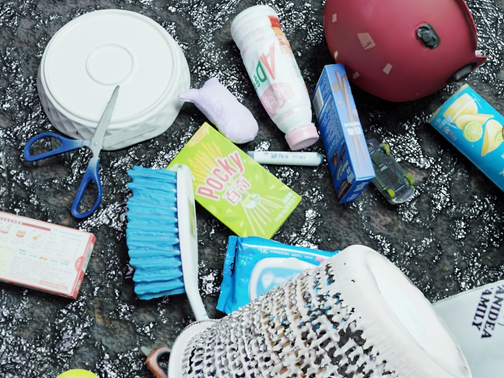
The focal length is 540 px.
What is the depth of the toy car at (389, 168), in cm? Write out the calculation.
Edges: (367, 140), (411, 197)
True span across the view: about 9.2 cm
Span in pixels = sqrt((411 - 367)^2 + (197 - 140)^2) = 72 px
Depth = focal length * true span / span in pixels = 540 * 9.2 / 72 = 69.0 cm
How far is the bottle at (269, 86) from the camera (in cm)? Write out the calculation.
Edges: (246, 9), (306, 148)
True span across the view: about 20.2 cm
Span in pixels = sqrt((306 - 246)^2 + (148 - 9)^2) = 151 px
Depth = focal length * true span / span in pixels = 540 * 20.2 / 151 = 72.2 cm
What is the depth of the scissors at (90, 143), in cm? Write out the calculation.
Edges: (29, 161), (119, 86)
True span across the view: about 14.4 cm
Span in pixels = sqrt((119 - 29)^2 + (161 - 86)^2) = 117 px
Depth = focal length * true span / span in pixels = 540 * 14.4 / 117 = 66.5 cm
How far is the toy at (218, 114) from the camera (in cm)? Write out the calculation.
Edges: (189, 88), (253, 139)
True span across the view: about 10.7 cm
Span in pixels = sqrt((253 - 189)^2 + (139 - 88)^2) = 82 px
Depth = focal length * true span / span in pixels = 540 * 10.7 / 82 = 70.5 cm
